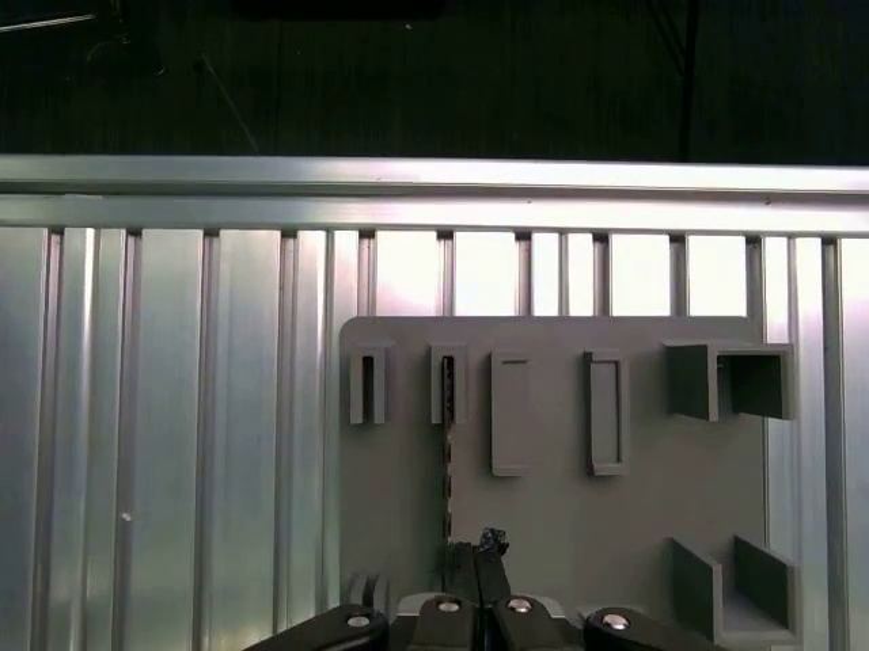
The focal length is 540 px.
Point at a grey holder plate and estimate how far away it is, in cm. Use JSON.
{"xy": [577, 460], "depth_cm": 26.2}
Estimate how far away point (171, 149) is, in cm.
109.1
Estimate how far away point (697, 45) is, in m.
1.114
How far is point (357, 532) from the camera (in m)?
0.260
